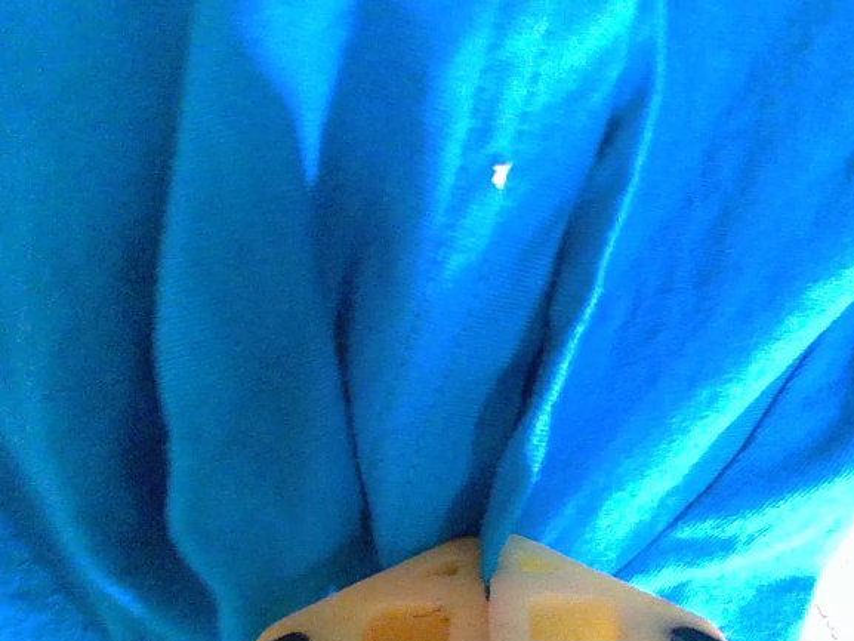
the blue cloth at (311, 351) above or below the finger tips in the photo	Above.
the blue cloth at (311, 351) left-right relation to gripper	Left.
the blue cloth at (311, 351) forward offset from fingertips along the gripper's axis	0.6 cm.
